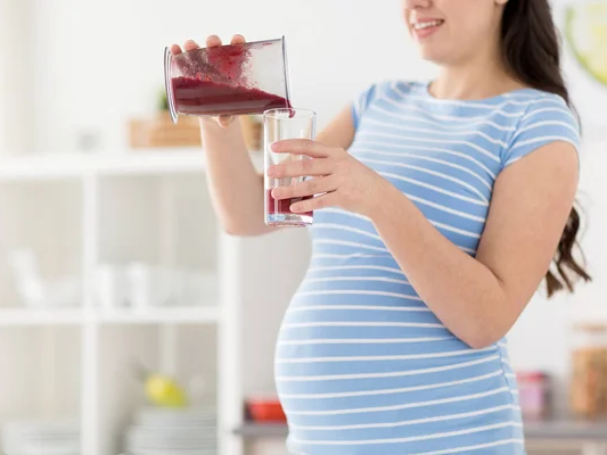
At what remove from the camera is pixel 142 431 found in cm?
304

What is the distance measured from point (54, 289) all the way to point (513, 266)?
2.08m

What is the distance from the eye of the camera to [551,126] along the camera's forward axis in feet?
4.46

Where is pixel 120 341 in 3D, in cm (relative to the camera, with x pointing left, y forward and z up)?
(57, 319, -36)

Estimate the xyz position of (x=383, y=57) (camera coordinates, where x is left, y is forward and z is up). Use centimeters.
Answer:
(-26, 337, 56)

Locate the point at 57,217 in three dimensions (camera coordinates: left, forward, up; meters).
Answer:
(0.84, 3.48, 0.03)

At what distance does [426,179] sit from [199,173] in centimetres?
201

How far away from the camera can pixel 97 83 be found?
11.6 ft

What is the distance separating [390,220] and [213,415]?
2.02m

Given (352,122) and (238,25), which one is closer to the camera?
(352,122)

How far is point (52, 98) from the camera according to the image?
3.57 m

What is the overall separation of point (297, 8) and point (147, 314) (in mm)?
1157

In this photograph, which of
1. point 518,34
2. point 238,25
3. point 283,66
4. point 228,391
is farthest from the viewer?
point 238,25

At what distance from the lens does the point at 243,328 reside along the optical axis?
292cm

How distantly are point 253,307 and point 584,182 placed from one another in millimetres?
1128

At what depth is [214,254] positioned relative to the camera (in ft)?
11.2

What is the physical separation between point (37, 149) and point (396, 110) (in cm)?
231

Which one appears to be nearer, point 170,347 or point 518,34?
point 518,34

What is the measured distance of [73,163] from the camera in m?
3.08

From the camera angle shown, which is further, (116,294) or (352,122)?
(116,294)

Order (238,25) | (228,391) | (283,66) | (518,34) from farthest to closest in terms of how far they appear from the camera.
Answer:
(238,25) → (228,391) → (518,34) → (283,66)

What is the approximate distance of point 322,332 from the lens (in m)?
1.37

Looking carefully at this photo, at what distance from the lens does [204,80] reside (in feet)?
4.18
